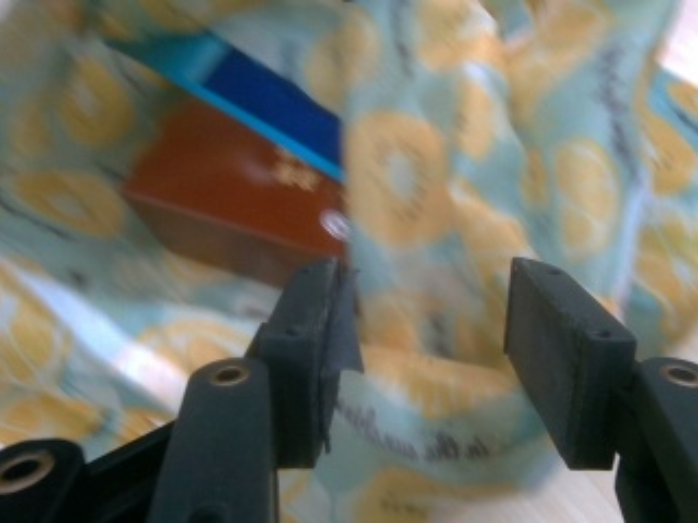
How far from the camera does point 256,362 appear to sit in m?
0.070

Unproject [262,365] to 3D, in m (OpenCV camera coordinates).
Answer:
(-0.012, 0.015, 0.070)

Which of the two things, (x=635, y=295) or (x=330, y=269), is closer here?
(x=330, y=269)

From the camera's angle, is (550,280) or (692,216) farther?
(692,216)

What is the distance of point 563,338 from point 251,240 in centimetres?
13.1

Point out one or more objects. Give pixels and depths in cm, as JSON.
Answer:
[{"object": "box", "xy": [236, 197], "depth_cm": 18.4}]

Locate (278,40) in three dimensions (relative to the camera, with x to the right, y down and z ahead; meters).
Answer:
(-0.031, -0.097, 0.209)

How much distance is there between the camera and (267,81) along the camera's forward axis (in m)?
0.207

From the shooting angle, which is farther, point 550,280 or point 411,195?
point 411,195

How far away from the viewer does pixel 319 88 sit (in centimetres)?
20.1

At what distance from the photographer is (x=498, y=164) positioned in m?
0.138

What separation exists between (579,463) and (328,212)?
0.405 feet

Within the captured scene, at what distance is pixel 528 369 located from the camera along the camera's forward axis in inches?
3.33

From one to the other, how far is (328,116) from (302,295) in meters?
0.128

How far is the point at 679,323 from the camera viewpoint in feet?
0.616

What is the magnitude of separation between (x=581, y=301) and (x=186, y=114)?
184mm

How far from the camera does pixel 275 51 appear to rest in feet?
0.685

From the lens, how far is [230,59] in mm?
214
